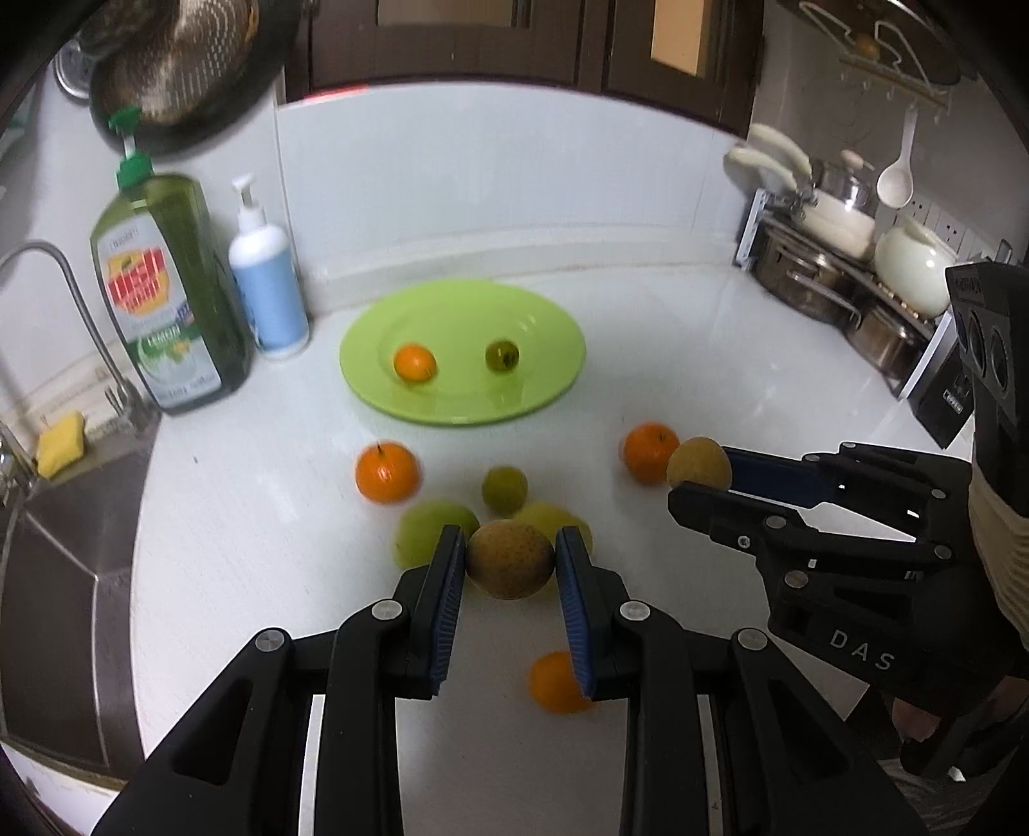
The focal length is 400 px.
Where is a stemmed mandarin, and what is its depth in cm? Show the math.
Location: (388, 473)
Endpoints: (354, 479), (420, 466)
Apparent size = √((420 − 354)² + (479 − 466)²) = 67 px
True size ≈ 4.2 cm
Depth = focal length × true size ÷ apparent size = 400 × 4.2 ÷ 67 = 25.1 cm
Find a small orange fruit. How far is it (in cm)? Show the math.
Location: (415, 362)
Endpoints: (392, 363), (436, 363)
Apparent size = 436 − 392 = 44 px
True size ≈ 3.7 cm
Depth = focal length × true size ÷ apparent size = 400 × 3.7 ÷ 44 = 33.6 cm
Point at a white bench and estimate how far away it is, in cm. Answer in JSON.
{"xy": [258, 547], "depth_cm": 21.6}
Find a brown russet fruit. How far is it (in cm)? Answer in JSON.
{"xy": [510, 558], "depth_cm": 11.1}
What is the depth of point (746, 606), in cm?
20.5
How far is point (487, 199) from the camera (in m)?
0.408
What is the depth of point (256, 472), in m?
0.256
